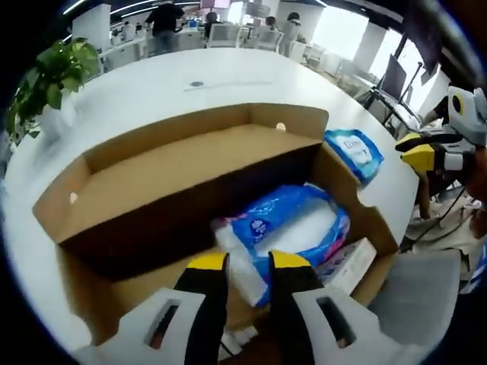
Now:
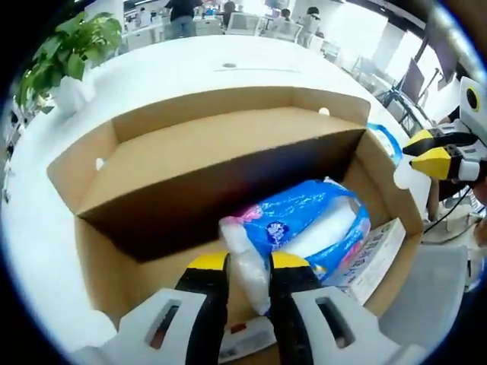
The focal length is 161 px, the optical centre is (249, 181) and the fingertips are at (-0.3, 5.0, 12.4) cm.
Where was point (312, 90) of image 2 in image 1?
[269, 104]
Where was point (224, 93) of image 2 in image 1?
[181, 119]
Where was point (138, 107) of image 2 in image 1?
[108, 139]
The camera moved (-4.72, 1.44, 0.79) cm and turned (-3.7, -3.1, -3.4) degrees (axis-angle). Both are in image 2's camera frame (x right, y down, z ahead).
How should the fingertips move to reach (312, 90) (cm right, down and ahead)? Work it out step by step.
Same point in image 1: (269, 104)
Lens distortion: too large to triangulate
Depth ~ 21.6 cm
Right of the camera ~ 10.2 cm
Down from the camera ~ -14.8 cm
Offset = (right, down, depth) - fingertips = (10.2, -14.8, 21.6) - (-0.3, 5.0, 12.4) = (10.5, -19.8, 9.2) cm
Between the fingers? no
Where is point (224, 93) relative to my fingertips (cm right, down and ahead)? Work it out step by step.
Same point in image 1: (181, 119)
Lens distortion: too large to triangulate
Depth ~ 20.7 cm
Right of the camera ~ -3.7 cm
Down from the camera ~ -12.8 cm
Offset = (right, down, depth) - fingertips = (-3.7, -12.8, 20.7) - (-0.3, 5.0, 12.4) = (-3.4, -17.8, 8.3) cm
Between the fingers? no
